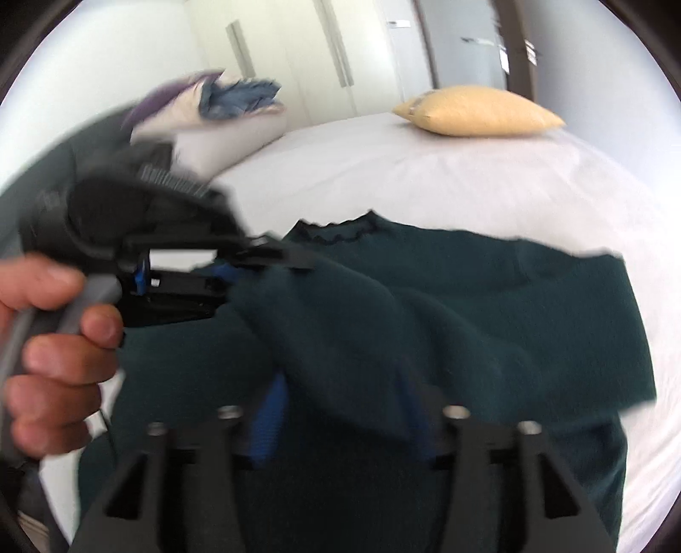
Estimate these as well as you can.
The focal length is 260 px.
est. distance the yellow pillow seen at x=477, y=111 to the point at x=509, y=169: 22.2cm
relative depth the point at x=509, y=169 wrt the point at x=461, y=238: 11.0cm
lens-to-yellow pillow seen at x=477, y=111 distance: 44.0cm
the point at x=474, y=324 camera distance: 17.0cm
